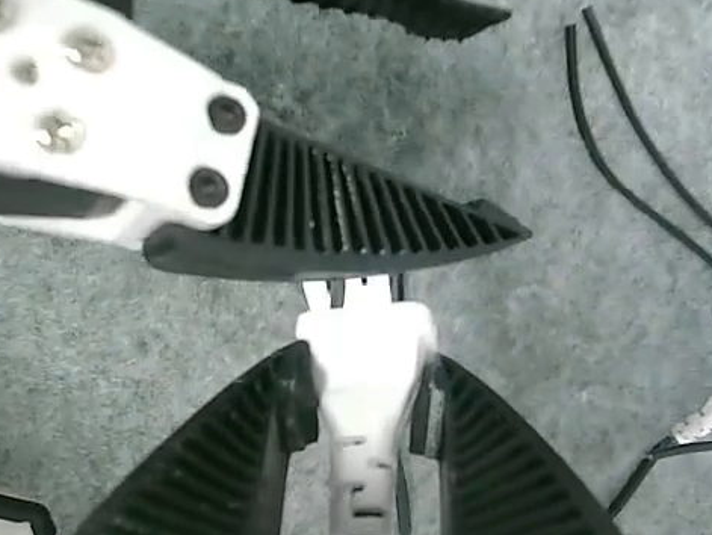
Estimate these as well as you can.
### Depth reading at the white two-prong plug seen at x=362, y=413, in centimeters? Roughly is fine.
About 12 centimetres.

### What distance is the spot at x=421, y=29 from the camera at, in centimeters? Roughly is fine.
About 13 centimetres from the camera.

### Give me the depth of the spot at x=457, y=490. [centimeters] Roughly is fine.
Its depth is about 9 centimetres.

### I'd like the distance from the camera to the spot at x=0, y=260. [centimeters] Roughly is fine.
It's roughly 24 centimetres from the lens.

### Which of the spot at x=144, y=230 and the spot at x=428, y=102 is at the front, depth-wise?
I'd say the spot at x=144, y=230.

### How far away does the spot at x=269, y=526 sit from the point where this was shot, in centimeters? Roughly is fine.
The depth is 10 centimetres.

### Where along the depth axis is the spot at x=185, y=345, counting from the camera, in centimeters? Roughly is fine.
Roughly 26 centimetres.

